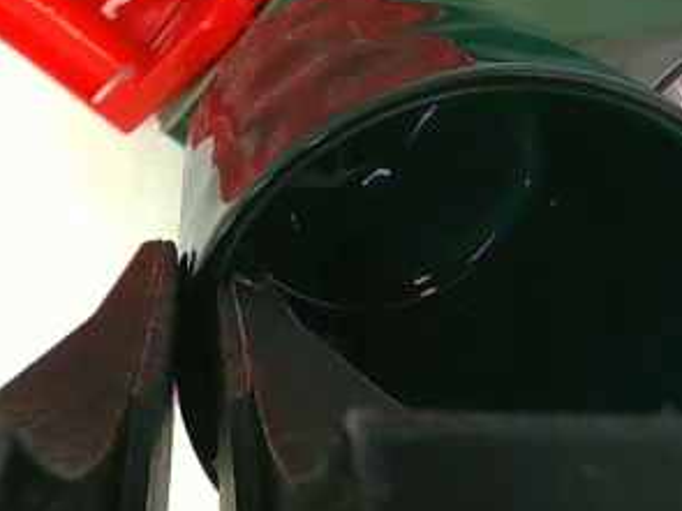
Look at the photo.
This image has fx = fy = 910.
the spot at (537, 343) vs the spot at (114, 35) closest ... The spot at (537, 343).
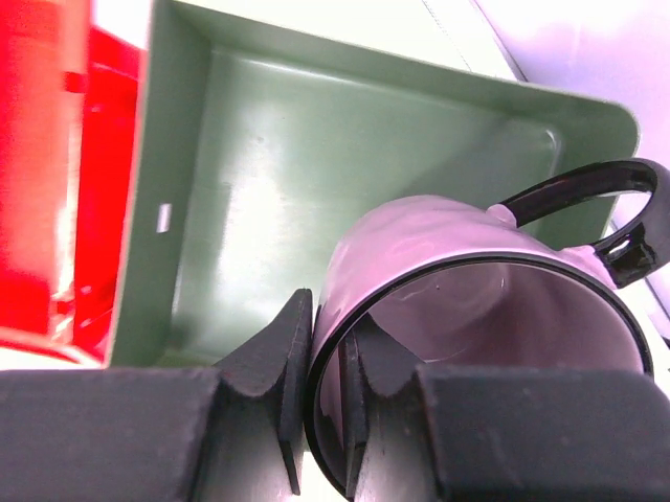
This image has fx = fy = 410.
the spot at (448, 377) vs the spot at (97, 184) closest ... The spot at (448, 377).
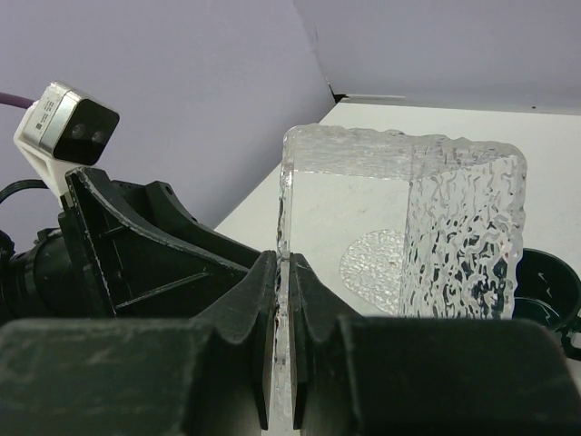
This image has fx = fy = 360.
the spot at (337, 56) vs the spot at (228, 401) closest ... The spot at (228, 401).
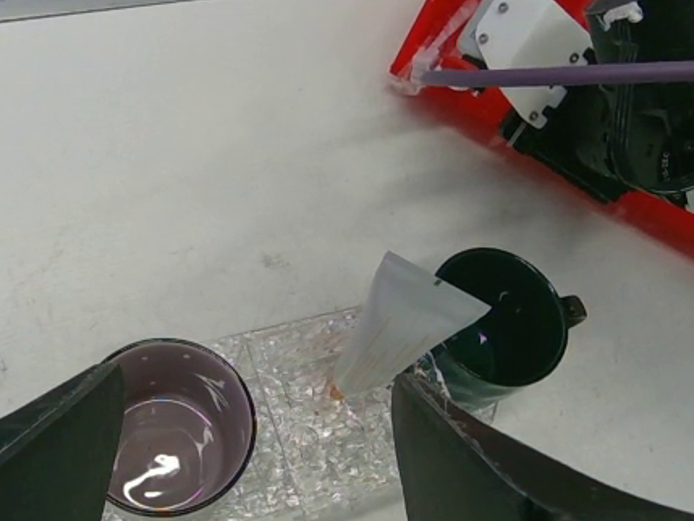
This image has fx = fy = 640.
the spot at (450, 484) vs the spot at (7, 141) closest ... The spot at (450, 484).
